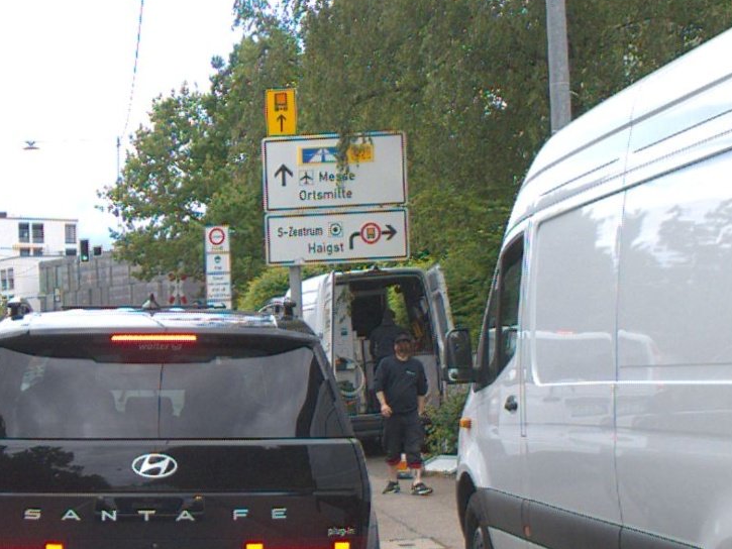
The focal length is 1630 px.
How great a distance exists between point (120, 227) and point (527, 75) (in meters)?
45.9

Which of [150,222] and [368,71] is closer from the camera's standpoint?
[368,71]

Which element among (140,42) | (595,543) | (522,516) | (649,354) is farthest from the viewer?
(140,42)

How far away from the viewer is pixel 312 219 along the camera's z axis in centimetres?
2314

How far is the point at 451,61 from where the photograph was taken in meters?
20.2

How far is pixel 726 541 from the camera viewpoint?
596cm

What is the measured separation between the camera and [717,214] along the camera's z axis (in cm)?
611

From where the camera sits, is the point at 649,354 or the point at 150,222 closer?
the point at 649,354

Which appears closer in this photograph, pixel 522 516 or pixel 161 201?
pixel 522 516

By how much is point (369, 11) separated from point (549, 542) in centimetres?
1482

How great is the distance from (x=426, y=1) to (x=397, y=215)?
342cm

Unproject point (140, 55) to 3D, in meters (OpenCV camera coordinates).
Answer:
(-3.62, -3.38, 26.22)

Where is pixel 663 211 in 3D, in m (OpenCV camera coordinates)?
(1.17, -0.23, 6.69)

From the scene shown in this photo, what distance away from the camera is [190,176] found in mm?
63764

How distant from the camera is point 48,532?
233 inches

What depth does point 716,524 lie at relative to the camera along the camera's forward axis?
606 cm

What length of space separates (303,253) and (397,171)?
1706 millimetres

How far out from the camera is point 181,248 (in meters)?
61.4

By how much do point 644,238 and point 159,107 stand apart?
186 ft

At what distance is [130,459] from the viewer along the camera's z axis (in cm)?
591

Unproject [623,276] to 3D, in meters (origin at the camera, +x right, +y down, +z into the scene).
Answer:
(1.07, 0.01, 7.06)

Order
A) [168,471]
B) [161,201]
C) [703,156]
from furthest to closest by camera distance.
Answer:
[161,201] → [703,156] → [168,471]

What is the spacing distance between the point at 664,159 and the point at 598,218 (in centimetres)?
83
